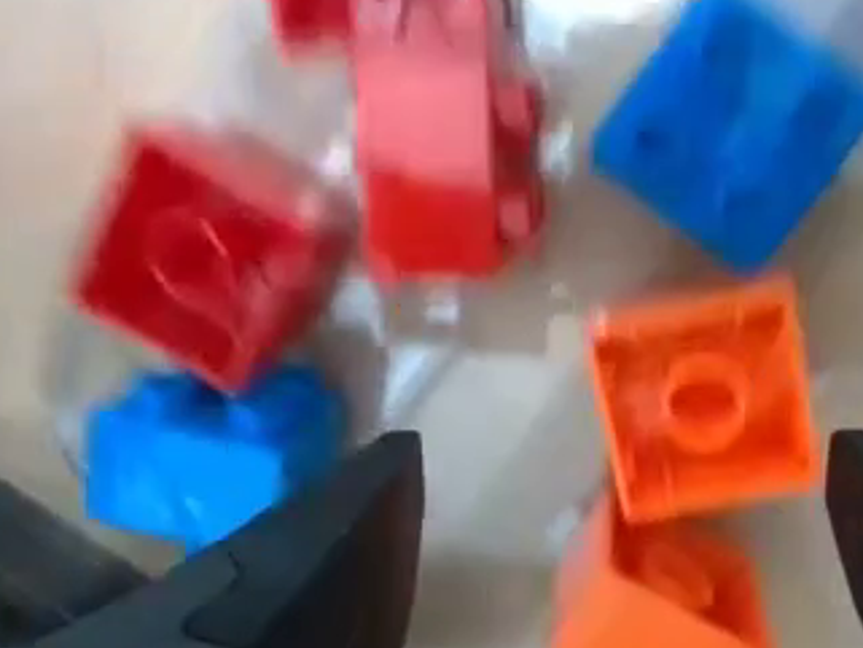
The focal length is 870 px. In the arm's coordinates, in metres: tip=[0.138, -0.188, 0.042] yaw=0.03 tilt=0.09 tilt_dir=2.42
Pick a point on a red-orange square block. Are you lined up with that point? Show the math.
Red-orange square block: pixel (700, 369)
Spot straight below the gripper: (614, 398)
Error right in the image ≈ 0.012 m
Error up in the image ≈ 0.005 m
Image right, in the arm's axes = (cos(yaw), sin(yaw)) = (cos(0.03), sin(0.03)) = (1.000, 0.030)
Image up, in the arm's axes = (-sin(yaw), cos(yaw)) = (-0.030, 1.000)
Move = error right · image right + error up · image up = 0.012 · (1.000, 0.030) + 0.005 · (-0.030, 1.000) = (0.012, 0.005) m
New position = tip + move = (0.138, -0.188) + (0.012, 0.005) = (0.150, -0.183) m
Length of the move = √(0.012² + 0.005²) = 0.013 m
Lined up (within 0.02 m)? 0.013 < 0.02, so yes
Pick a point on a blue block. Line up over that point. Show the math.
Blue block: pixel (748, 111)
Spot straight below the gripper: (614, 398)
Error right in the image ≈ 0.018 m
Error up in the image ≈ 0.042 m
Image right, in the arm's axes = (cos(yaw), sin(yaw)) = (cos(0.03), sin(0.03)) = (1.000, 0.030)
Image up, in the arm's axes = (-sin(yaw), cos(yaw)) = (-0.030, 1.000)
Move = error right · image right + error up · image up = 0.018 · (1.000, 0.030) + 0.042 · (-0.030, 1.000) = (0.017, 0.043) m
New position = tip + move = (0.138, -0.188) + (0.017, 0.043) = (0.155, -0.145) m
Length of the move = √(0.017² + 0.043²) = 0.046 m
Already lined up (within 0.02 m)? 0.046 ≥ 0.02, so no
